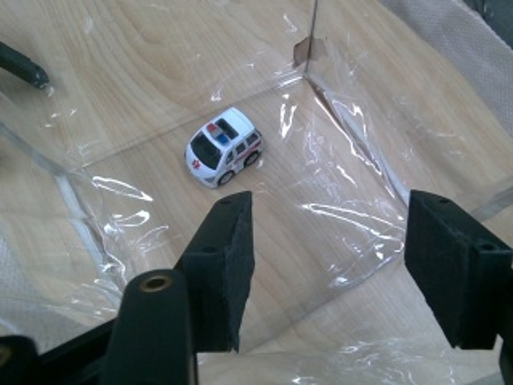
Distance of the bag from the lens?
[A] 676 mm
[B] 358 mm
[B]
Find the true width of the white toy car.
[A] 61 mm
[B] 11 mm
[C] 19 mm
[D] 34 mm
[A]
